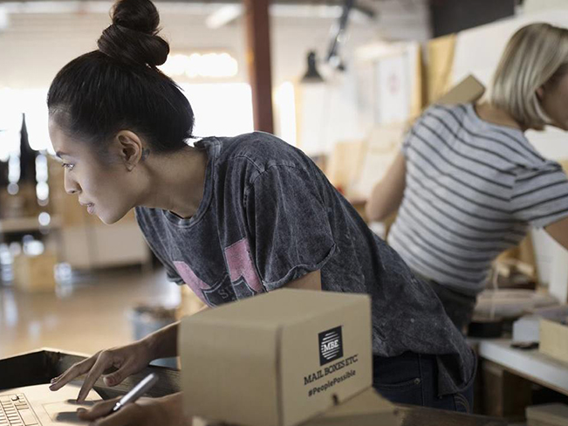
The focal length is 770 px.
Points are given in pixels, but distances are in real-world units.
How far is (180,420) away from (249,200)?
0.34 meters

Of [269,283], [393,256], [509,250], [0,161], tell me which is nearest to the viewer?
[269,283]

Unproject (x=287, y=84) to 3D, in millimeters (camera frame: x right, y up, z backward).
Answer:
(60, 2248, -13422)

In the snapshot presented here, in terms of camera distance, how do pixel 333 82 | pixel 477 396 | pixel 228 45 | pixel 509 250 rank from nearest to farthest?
pixel 477 396, pixel 509 250, pixel 333 82, pixel 228 45

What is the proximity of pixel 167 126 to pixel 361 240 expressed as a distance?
1.21 ft

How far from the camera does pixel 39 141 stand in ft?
38.4

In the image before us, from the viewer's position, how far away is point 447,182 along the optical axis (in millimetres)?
2028

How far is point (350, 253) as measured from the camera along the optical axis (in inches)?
48.2

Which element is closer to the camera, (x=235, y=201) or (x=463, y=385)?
(x=235, y=201)

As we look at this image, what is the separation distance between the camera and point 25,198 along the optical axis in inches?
354

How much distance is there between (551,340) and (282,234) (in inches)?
54.3

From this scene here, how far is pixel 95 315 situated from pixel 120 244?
229cm

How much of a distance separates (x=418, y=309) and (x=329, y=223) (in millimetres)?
256

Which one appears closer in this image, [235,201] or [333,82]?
[235,201]

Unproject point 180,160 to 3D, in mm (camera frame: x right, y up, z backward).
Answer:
(-169, 86, -1249)

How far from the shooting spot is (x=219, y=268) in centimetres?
128

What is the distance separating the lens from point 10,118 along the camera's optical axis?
1212cm

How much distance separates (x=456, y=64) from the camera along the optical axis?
157 inches

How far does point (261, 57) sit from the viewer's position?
15.5 ft

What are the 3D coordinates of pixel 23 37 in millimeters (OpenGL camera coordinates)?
(-4114, 2772, -12073)

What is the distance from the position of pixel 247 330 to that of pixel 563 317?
1.93 meters

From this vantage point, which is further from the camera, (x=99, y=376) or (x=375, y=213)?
(x=375, y=213)

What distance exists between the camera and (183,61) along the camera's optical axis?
496 inches
